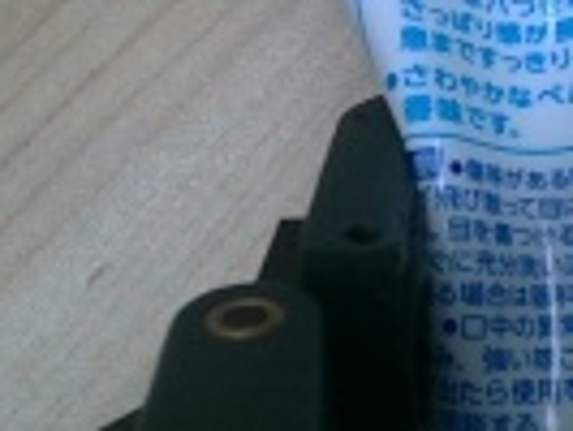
**What's the depth of the white toothpaste tube at (540, 28) in this frame? Roughly is fine.**
0.08 m

**What's the depth of the surface at (174, 187) in this frame? Roughly is fine.**
0.13 m

**What's the depth of the surface at (519, 372) in this frame? Roughly is fine.**
0.08 m

**What's the depth of the surface at (376, 381) in this frame? Roughly is fine.**
0.08 m

**What's the depth of the surface at (342, 92) in this frame? Roughly is fine.**
0.12 m

**What's the depth of the surface at (84, 420) in this frame? Roughly is fine.**
0.13 m

**From the camera, how far is the surface at (101, 299)? Roughly is fine.**
0.13 m

